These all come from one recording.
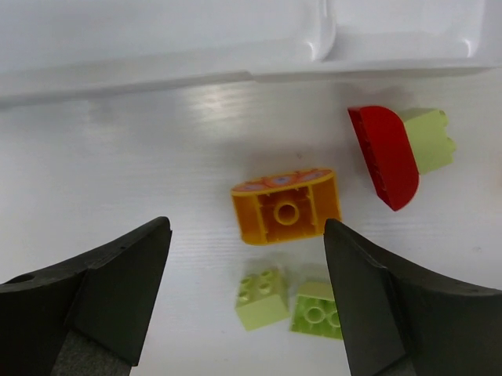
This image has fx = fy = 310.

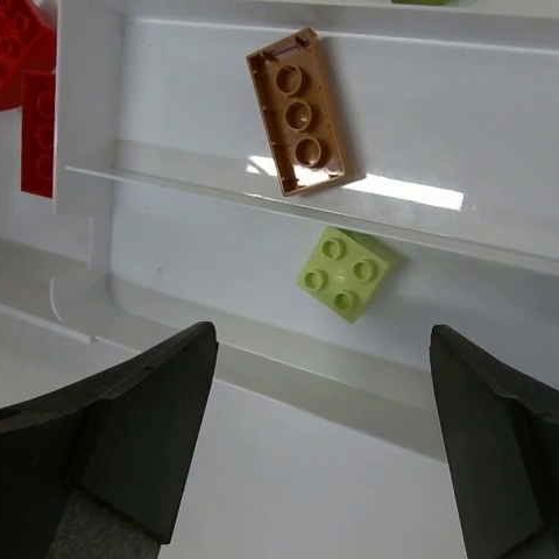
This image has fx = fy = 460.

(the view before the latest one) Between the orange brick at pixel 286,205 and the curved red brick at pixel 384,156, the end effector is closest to the orange brick.
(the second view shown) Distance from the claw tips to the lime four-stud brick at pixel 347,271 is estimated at 4.9 cm.
